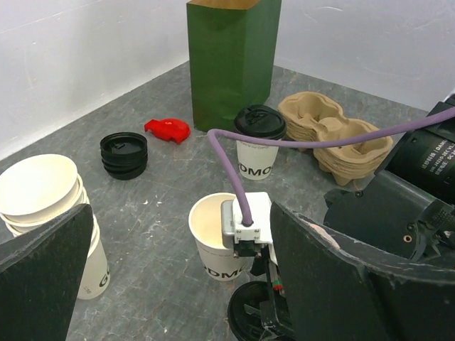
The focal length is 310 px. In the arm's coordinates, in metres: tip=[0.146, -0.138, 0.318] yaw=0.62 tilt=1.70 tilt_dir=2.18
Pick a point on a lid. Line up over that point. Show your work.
Lid: at (259, 122)
Where the gripper would land: below the picture
Offset right in the picture ≈ 0.115 m
Offset up in the picture ≈ 0.336 m
Picture right, in the arm's axes = (cos(yaw), sin(yaw)) = (cos(0.62), sin(0.62)) = (0.814, 0.581)
Picture up, in the arm's axes = (-sin(yaw), cos(yaw)) = (-0.581, 0.814)
Move = offset right × picture right + offset up × picture up = 0.115 × (0.814, 0.581) + 0.336 × (-0.581, 0.814) = (-0.102, 0.340) m
New position = tip + move = (0.146, -0.138) + (-0.102, 0.340) = (0.044, 0.202) m
Length of the move = √((-0.102)² + 0.340²) = 0.355 m
Lined up before moving (within 0.02 m)? 0.355 ≥ 0.02, so no
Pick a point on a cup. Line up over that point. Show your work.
Cup: at (224, 266)
Where the gripper would land: below the picture
Offset right in the picture ≈ 0.033 m
Offset up in the picture ≈ 0.113 m
Picture right, in the arm's axes = (cos(yaw), sin(yaw)) = (cos(0.62), sin(0.62)) = (0.814, 0.581)
Picture up, in the arm's axes = (-sin(yaw), cos(yaw)) = (-0.581, 0.814)
Move = offset right × picture right + offset up × picture up = 0.033 × (0.814, 0.581) + 0.113 × (-0.581, 0.814) = (-0.039, 0.111) m
New position = tip + move = (0.146, -0.138) + (-0.039, 0.111) = (0.107, -0.027) m
Length of the move = √((-0.039)² + 0.111²) = 0.118 m
Lined up before moving (within 0.02 m)? 0.118 ≥ 0.02, so no
